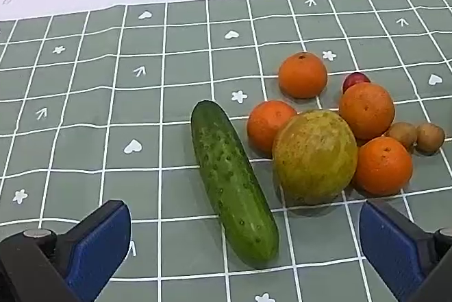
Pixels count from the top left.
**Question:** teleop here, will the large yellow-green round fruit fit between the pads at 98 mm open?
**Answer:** Yes

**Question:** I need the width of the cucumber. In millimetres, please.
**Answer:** 37 mm

